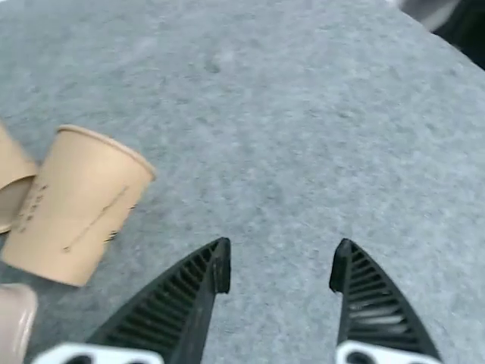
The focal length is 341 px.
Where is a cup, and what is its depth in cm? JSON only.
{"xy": [77, 204], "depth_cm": 19.7}
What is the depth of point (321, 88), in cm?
32.4
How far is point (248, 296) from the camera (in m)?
0.241
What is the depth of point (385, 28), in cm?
36.3
